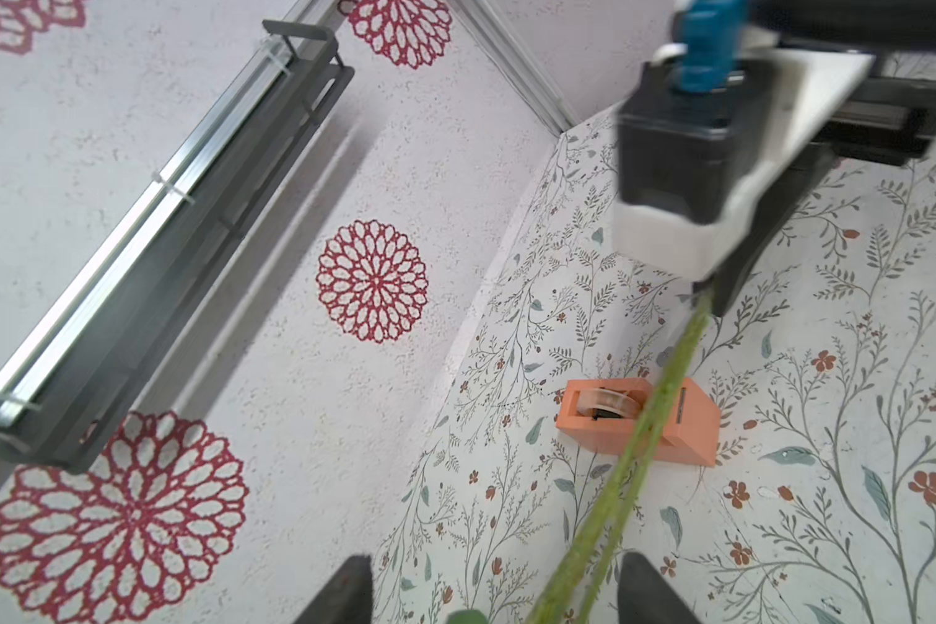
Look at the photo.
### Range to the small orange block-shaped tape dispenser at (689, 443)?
29.2 centimeters or so.

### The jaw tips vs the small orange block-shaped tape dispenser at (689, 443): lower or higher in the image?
In the image, the jaw tips appear lower than the small orange block-shaped tape dispenser at (689, 443).

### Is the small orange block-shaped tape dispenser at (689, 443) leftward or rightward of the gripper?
Right, that's it.

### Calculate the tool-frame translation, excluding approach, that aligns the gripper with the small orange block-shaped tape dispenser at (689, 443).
It's 12.9 centimeters right and 10.6 centimeters down.

